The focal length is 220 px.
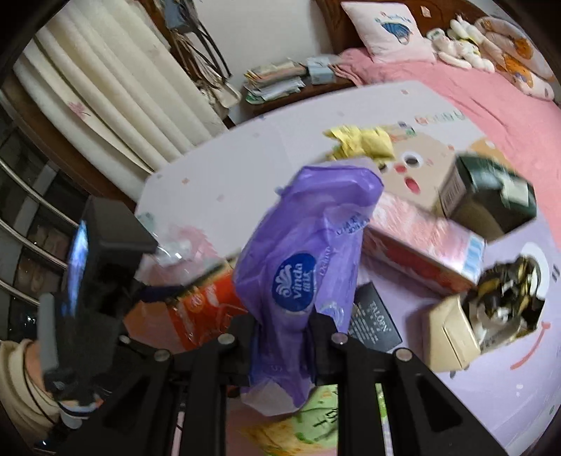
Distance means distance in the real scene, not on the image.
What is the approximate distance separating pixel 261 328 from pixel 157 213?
1.107 feet

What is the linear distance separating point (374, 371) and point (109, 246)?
128mm

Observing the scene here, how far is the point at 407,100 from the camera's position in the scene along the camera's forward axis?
26.6 cm

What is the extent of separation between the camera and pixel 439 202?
137mm

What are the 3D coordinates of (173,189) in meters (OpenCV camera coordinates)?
(-0.197, -0.094, 0.353)

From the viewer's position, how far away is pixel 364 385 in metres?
0.05

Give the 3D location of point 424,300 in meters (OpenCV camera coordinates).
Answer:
(0.123, 0.051, 0.150)

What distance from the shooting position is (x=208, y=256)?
251 mm

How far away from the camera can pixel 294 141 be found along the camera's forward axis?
0.30 metres

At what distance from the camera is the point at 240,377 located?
0.06 m

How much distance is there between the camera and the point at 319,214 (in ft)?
0.26

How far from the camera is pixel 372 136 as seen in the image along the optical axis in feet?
0.65

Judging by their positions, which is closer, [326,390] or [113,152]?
[326,390]

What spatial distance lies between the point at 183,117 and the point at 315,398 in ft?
2.20

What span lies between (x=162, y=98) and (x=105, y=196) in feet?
1.05

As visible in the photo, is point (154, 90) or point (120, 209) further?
point (154, 90)

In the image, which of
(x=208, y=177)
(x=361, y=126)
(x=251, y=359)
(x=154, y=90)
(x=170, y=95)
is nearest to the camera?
(x=251, y=359)

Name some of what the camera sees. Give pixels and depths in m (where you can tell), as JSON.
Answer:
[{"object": "pink carton", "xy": [420, 245], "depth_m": 0.124}, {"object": "crumpled purple Vinda plastic bag", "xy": [301, 266], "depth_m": 0.079}, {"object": "red pouch", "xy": [207, 305]}]
